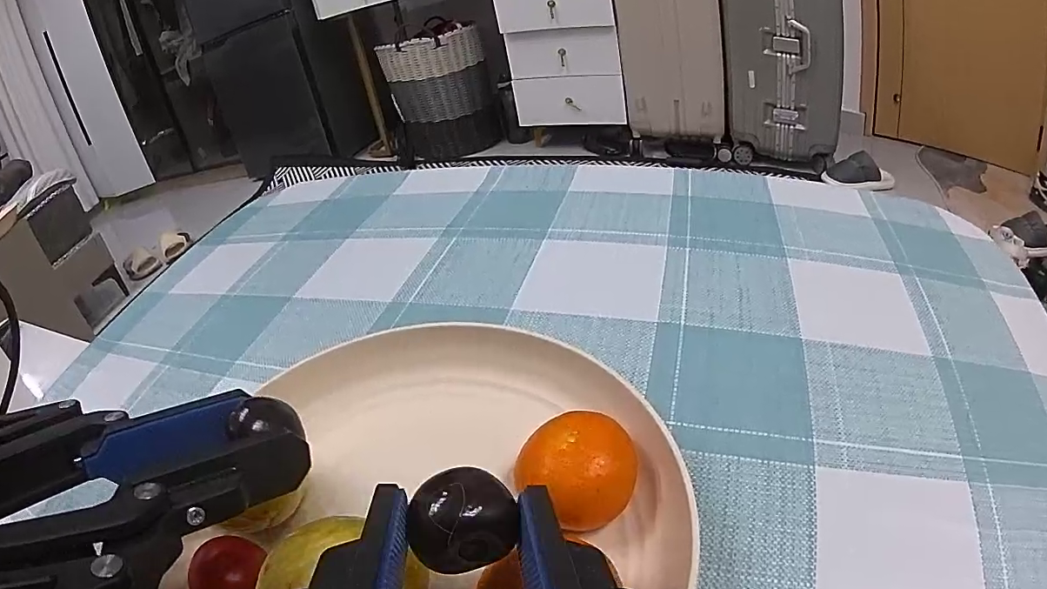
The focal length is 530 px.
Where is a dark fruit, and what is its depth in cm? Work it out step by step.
Location: (461, 524)
Opposite edges: (445, 471), (477, 568)
Apparent size = √((477 − 445)² + (568 − 471)²) = 102 px
Physical size ≈ 2.4 cm
Depth = focal length × physical size ÷ apparent size = 530 × 2.4 ÷ 102 = 12.5 cm
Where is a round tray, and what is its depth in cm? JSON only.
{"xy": [398, 405], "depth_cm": 25.5}
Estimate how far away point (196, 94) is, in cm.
219.5
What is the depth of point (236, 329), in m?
0.37
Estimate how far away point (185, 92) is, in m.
2.22
